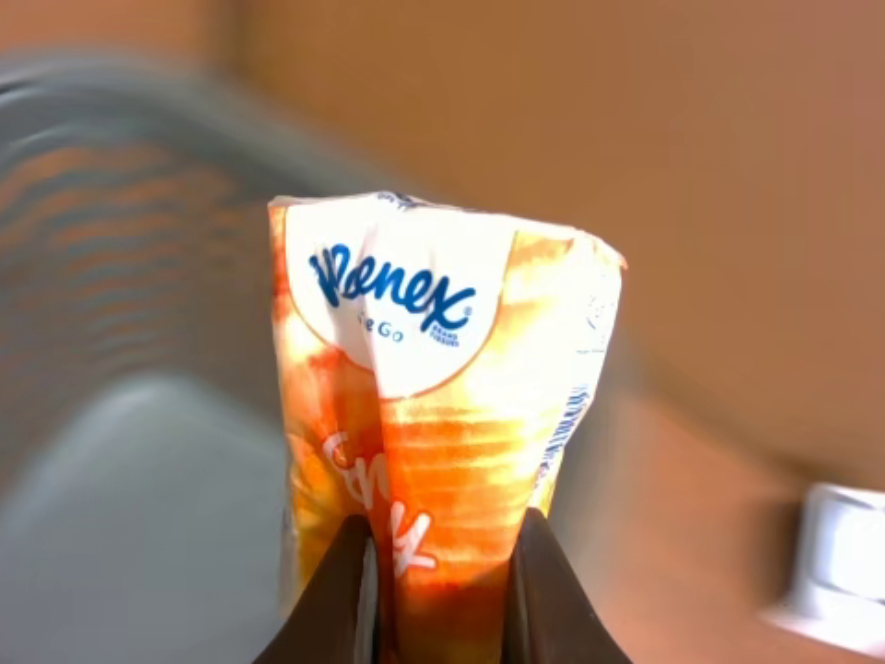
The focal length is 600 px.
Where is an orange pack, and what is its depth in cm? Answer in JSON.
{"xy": [445, 303], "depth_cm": 7.8}
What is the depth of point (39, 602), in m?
0.366
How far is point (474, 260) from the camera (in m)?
0.077
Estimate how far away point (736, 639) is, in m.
0.521
